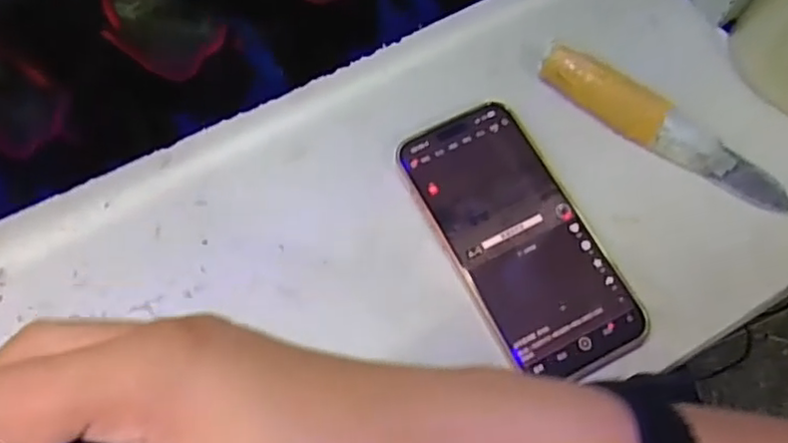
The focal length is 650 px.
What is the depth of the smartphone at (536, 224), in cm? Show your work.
Edges: (444, 120), (595, 371)
Real size across the view ≈ 16.5 cm
Size in the image = √((595 − 444)² + (371 − 120)²) = 293 px
Depth = focal length × real size ÷ size in the image = 650 × 16.5 ÷ 293 = 36.6 cm
